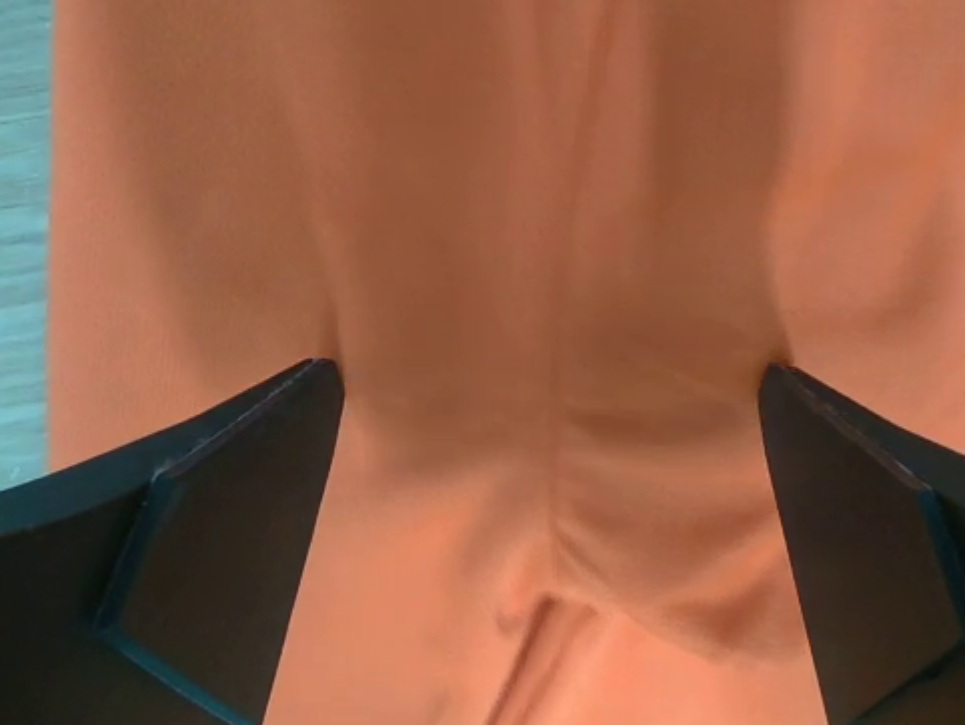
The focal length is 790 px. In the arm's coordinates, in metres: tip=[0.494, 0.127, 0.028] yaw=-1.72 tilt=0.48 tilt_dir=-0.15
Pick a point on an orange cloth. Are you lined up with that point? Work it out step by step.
Orange cloth: pixel (557, 117)
Going straight down, the gripper lands at: (543, 370)
Offset right in the picture ≈ 0.003 m
Offset up in the picture ≈ 0.049 m
Picture right, in the arm's axes = (cos(yaw), sin(yaw)) = (cos(-1.72), sin(-1.72)) = (-0.149, -0.989)
Picture up, in the arm's axes = (-sin(yaw), cos(yaw)) = (0.989, -0.149)
Move = offset right · picture right + offset up · picture up = 0.003 · (-0.149, -0.989) + 0.049 · (0.989, -0.149) = (0.048, -0.010) m
Goal = tip + move = (0.494, 0.127) + (0.048, -0.010) = (0.542, 0.117) m
Distance to move = √(0.048² + (-0.010)²) = 0.049 m
Lined up (within 0.02 m)? 0.049 ≥ 0.02, so no
